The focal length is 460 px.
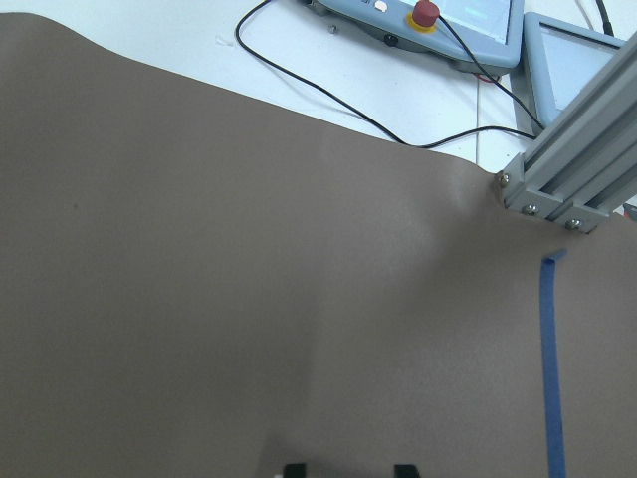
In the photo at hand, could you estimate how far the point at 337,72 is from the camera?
50.2 centimetres

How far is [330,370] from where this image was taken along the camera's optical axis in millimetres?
231

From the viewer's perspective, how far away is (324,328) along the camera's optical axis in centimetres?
24.2

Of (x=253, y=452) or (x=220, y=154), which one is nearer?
(x=253, y=452)

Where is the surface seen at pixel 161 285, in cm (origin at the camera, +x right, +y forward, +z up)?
(-7.9, 23.3, -2.2)

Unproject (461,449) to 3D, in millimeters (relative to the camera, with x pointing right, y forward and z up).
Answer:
(70, 227, -102)

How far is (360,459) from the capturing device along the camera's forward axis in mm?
214

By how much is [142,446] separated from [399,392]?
122 mm

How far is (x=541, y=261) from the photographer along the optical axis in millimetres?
297

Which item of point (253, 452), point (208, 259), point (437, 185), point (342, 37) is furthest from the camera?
point (342, 37)

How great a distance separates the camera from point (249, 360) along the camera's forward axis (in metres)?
0.224

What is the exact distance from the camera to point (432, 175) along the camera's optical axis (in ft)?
1.026

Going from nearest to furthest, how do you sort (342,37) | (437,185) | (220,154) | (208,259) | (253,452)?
(253,452) < (208,259) < (220,154) < (437,185) < (342,37)

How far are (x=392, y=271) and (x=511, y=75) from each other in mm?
426

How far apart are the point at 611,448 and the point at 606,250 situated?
0.132 m

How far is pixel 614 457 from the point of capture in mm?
243

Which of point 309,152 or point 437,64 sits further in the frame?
point 437,64

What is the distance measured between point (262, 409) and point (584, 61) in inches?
23.71

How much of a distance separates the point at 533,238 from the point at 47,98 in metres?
0.315

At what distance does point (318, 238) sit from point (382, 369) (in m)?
0.081

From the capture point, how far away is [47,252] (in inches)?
8.98

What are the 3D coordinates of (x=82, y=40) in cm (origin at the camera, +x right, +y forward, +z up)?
(-15.4, 30.0, 13.1)

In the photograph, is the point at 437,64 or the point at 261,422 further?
the point at 437,64
